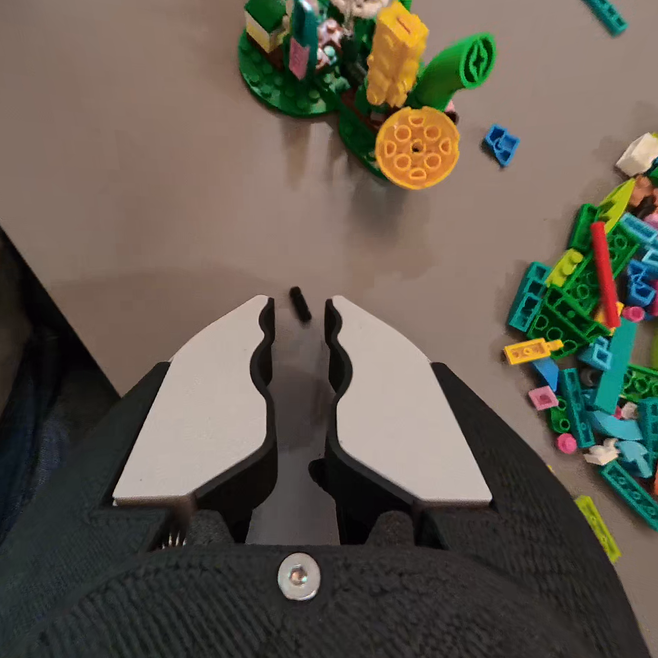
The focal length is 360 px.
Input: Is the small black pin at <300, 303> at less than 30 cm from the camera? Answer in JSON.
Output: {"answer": true}
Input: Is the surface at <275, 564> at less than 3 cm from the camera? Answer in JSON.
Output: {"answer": false}
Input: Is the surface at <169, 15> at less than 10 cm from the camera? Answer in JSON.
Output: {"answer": false}
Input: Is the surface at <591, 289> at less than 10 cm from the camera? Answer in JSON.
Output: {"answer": false}
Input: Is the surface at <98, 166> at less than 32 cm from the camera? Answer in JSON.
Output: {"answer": true}
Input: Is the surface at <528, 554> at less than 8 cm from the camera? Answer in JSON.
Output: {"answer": true}
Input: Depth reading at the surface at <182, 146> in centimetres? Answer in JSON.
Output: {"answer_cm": 16.0}
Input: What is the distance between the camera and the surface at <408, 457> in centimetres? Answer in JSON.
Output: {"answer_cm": 7.2}
